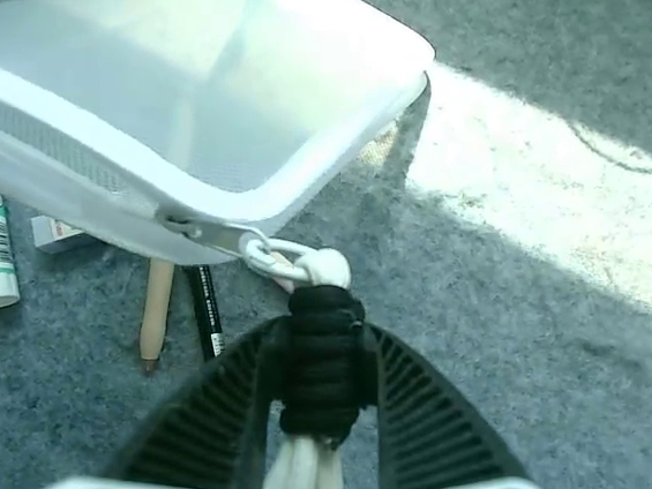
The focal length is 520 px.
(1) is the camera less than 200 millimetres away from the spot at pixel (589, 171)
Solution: No.
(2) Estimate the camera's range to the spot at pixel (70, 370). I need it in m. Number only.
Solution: 0.253
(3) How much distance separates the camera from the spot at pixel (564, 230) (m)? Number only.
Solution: 0.270
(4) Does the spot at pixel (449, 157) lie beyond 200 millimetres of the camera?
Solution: Yes.
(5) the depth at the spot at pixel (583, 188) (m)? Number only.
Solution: 0.276
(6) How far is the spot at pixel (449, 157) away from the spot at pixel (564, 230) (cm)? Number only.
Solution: 7.2
